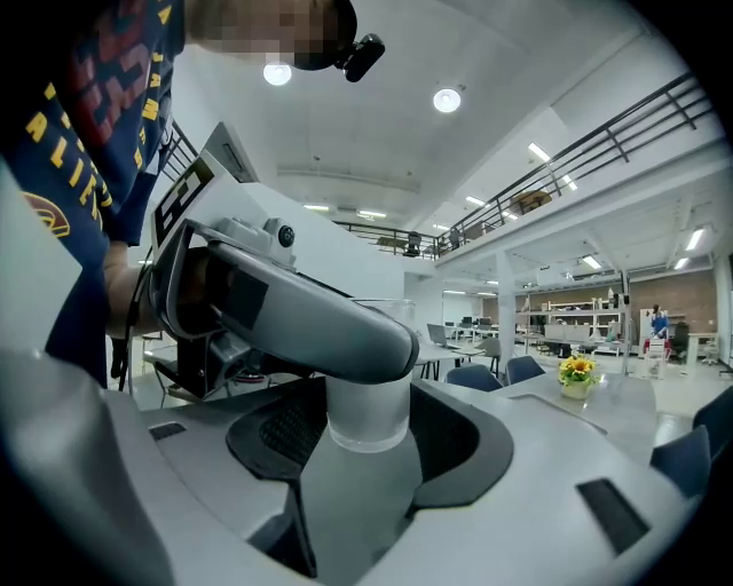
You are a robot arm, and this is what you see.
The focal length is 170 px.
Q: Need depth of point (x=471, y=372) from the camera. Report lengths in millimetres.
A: 791 millimetres
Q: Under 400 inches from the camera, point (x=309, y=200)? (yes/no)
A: Yes
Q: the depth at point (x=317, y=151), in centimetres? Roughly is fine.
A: 400 centimetres
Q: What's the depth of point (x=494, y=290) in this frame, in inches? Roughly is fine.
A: 209 inches
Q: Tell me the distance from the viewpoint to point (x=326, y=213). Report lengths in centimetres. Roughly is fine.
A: 620 centimetres
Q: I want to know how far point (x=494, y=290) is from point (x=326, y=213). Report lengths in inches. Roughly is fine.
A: 266 inches
